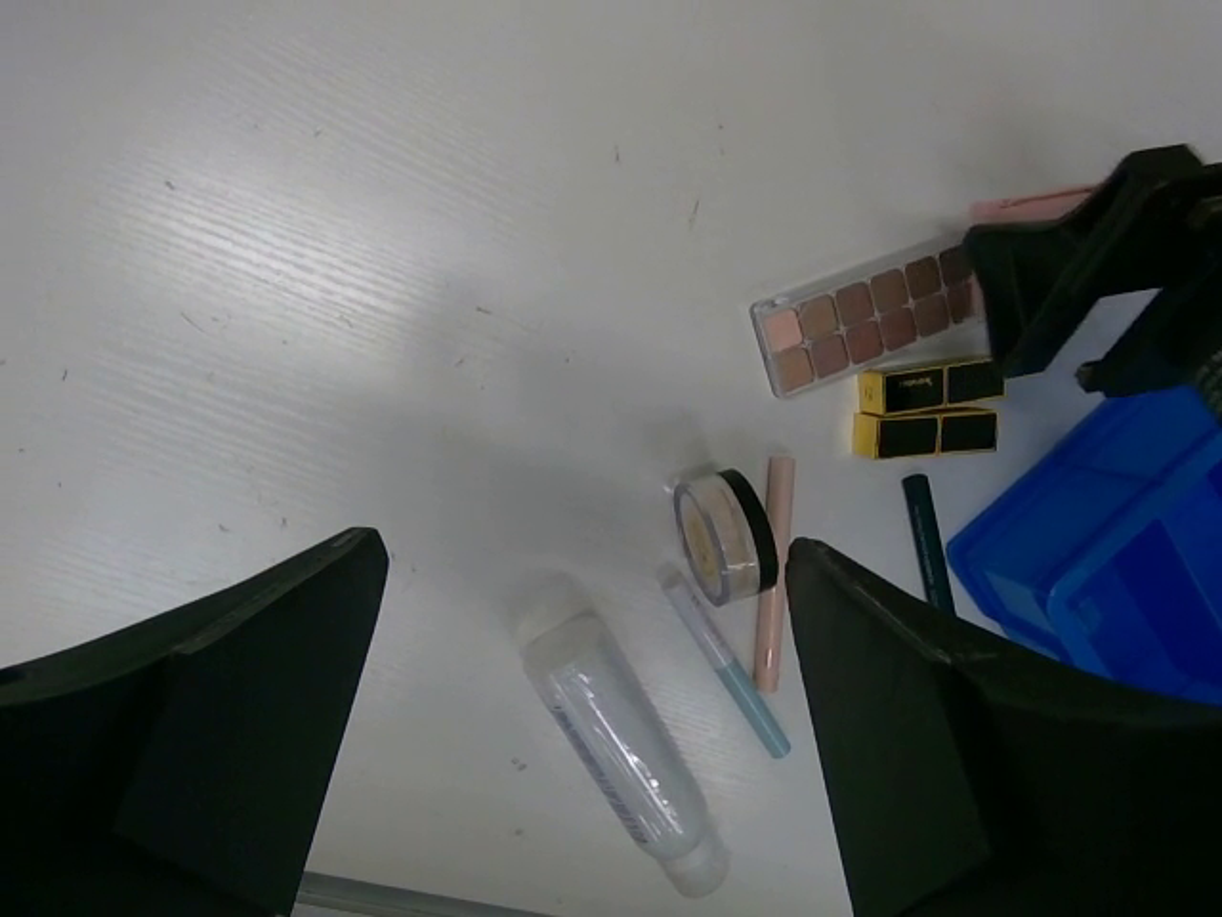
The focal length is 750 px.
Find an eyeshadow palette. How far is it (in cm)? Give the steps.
Position in the image: (833, 325)
Edge pixels: (849, 269), (881, 357)
Size in the image = √((881 - 849)² + (357 - 269)²) = 94 px
Real size ≈ 4.9 cm
Depth = focal length · real size / size in the image = 750 · 4.9 / 94 = 39.1 cm
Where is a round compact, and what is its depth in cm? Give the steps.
Position in the image: (718, 511)
Edge pixels: (708, 476), (746, 597)
Size in the image = √((746 - 708)² + (597 - 476)²) = 127 px
Real size ≈ 5.8 cm
Depth = focal length · real size / size in the image = 750 · 5.8 / 127 = 34.3 cm
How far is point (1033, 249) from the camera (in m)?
0.291
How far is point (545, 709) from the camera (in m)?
0.392
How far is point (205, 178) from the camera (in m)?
0.314
